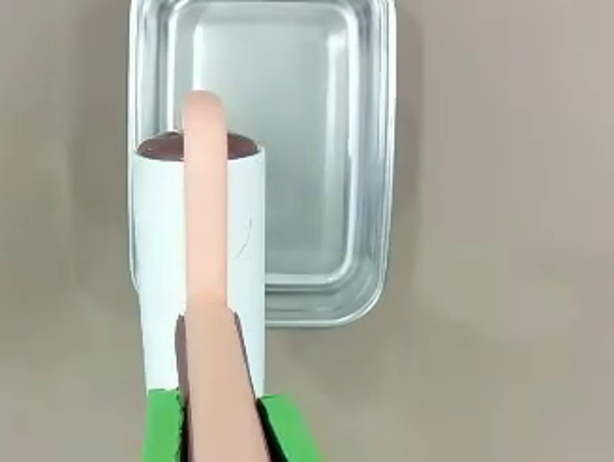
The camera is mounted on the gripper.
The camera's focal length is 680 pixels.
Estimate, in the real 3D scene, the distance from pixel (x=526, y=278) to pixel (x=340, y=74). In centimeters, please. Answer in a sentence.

Measured point to point, pixel (x=526, y=278) and pixel (x=340, y=74) are 16.4 centimeters apart.

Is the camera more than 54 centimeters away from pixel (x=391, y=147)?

No

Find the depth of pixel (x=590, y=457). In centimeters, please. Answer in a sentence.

Pixel (x=590, y=457) is at a depth of 41.8 centimeters.

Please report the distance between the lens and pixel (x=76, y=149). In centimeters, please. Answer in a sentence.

Pixel (x=76, y=149) sits 37.3 centimeters from the camera.

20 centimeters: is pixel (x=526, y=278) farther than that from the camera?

Yes

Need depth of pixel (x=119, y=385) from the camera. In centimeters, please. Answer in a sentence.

Pixel (x=119, y=385) lies at roughly 39.3 centimeters from the camera.

